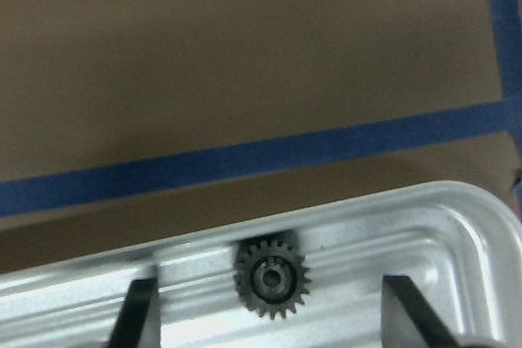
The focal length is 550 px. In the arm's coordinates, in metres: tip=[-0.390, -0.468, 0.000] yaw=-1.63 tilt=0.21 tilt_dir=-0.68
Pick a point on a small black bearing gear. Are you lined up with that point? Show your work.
Small black bearing gear: pixel (271, 278)
Where the gripper would land: (268, 304)
Gap right in the picture ≈ 0.000 m
Gap up in the picture ≈ 0.009 m
Picture right, in the arm's axes = (cos(yaw), sin(yaw)) = (cos(-1.63), sin(-1.63)) = (-0.059, -0.998)
Picture up, in the arm's axes = (-sin(yaw), cos(yaw)) = (0.998, -0.059)
Move = gap right · picture right + gap up · picture up = 0.000 · (-0.059, -0.998) + 0.009 · (0.998, -0.059) = (0.009, -0.001) m
Goal = tip + move = (-0.390, -0.468) + (0.009, -0.001) = (-0.381, -0.469) m
Distance to move = √(0.009² + (-0.001)²) = 0.009 m
Lined up (within 0.02 m)? 0.009 < 0.02, so yes
